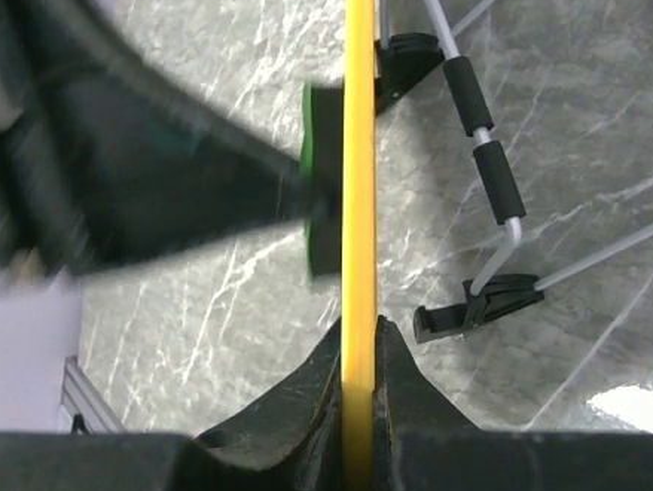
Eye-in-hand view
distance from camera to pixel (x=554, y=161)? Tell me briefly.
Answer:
Looks like 27.8 centimeters.
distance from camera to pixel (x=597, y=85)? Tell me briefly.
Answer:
Looks like 26.2 centimeters.
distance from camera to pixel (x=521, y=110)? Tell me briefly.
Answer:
Looks like 29.3 centimeters.
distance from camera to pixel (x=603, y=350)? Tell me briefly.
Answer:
Looks like 25.6 centimeters.
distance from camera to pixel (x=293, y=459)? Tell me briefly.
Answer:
Looks like 6.5 centimeters.
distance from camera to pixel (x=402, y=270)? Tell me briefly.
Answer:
Looks like 35.7 centimeters.
